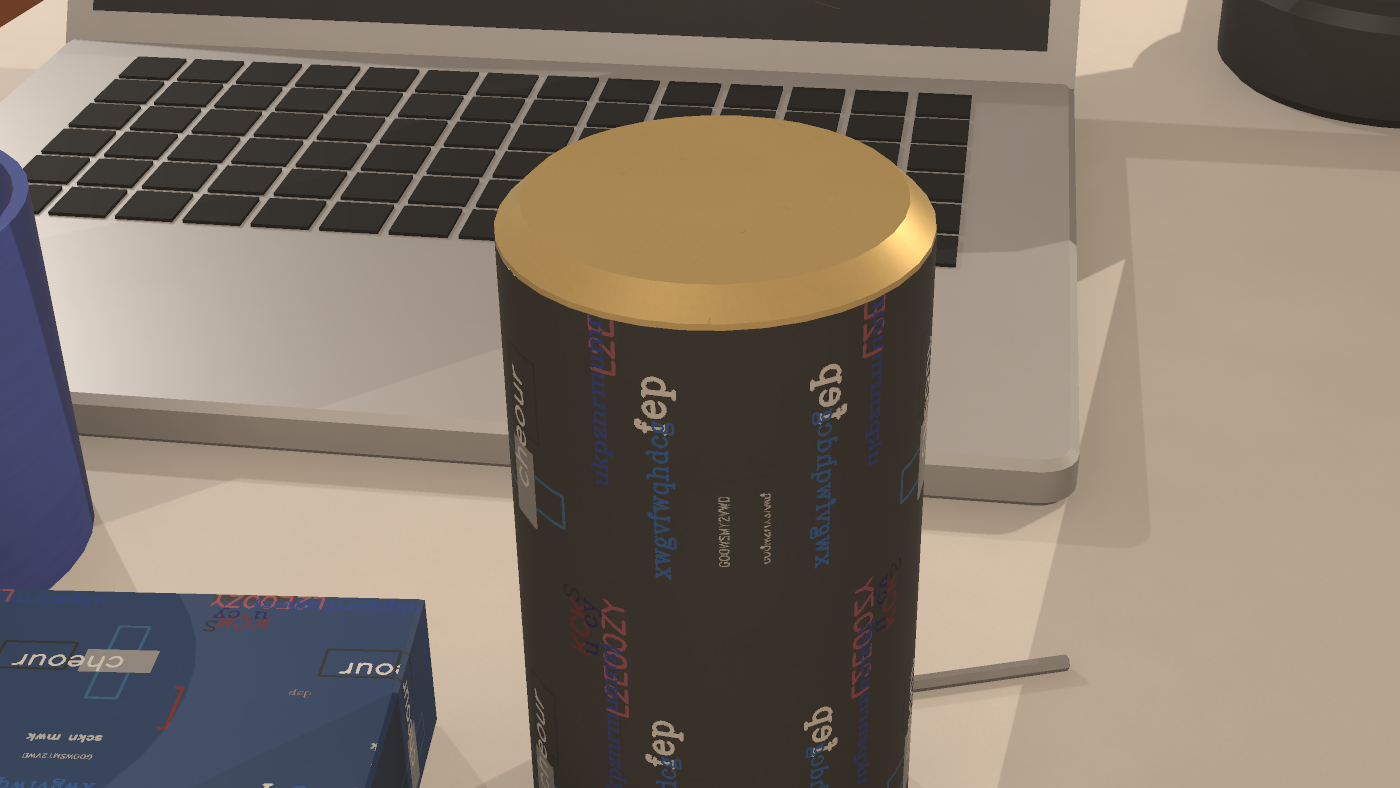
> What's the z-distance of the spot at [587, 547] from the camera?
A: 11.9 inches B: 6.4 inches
A
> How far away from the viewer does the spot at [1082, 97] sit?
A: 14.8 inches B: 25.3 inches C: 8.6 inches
B
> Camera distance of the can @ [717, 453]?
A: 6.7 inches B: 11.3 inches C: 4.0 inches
B
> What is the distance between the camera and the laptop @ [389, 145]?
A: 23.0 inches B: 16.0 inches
A
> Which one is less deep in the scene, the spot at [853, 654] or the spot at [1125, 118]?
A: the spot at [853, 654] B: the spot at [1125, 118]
A
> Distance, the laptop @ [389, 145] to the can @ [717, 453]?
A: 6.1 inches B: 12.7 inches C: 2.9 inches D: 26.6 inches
B
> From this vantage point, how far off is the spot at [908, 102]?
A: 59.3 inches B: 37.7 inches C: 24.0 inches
C
